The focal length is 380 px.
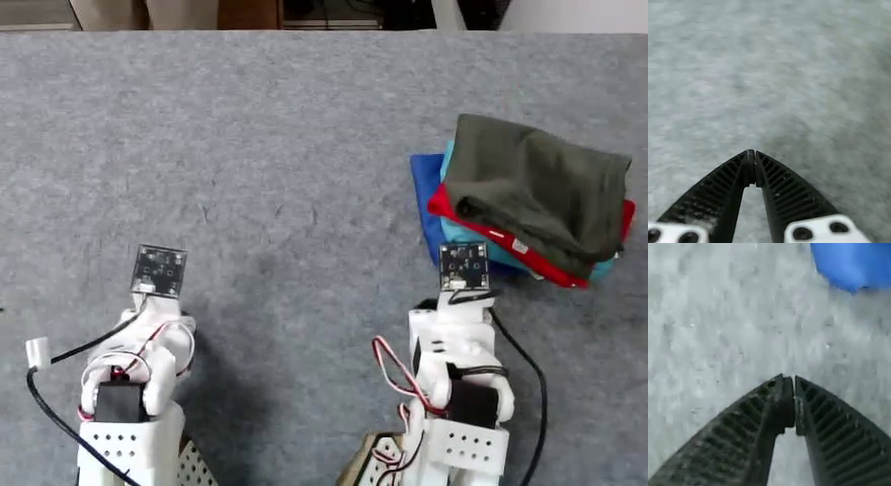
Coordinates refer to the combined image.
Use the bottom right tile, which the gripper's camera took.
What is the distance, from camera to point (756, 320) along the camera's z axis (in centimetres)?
15.4

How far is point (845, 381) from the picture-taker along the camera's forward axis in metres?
0.148

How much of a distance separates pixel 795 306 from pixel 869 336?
33mm

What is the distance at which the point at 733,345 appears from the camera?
0.154 m

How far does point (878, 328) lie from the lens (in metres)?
0.150

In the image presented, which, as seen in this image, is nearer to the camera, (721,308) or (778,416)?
(778,416)

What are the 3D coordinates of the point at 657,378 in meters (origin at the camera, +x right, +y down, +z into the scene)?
(-0.043, 0.005, 0.155)

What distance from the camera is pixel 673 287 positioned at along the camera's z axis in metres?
0.159

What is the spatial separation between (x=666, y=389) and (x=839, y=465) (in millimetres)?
84

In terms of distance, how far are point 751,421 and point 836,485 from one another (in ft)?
0.101

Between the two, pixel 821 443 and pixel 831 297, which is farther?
pixel 831 297

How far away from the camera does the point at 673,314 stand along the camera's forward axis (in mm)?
158

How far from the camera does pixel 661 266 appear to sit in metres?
0.160

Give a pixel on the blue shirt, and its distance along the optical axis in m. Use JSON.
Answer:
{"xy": [889, 266], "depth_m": 0.134}

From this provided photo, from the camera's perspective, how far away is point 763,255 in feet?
0.515

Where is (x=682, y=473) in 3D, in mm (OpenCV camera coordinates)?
(-20, 25, 93)
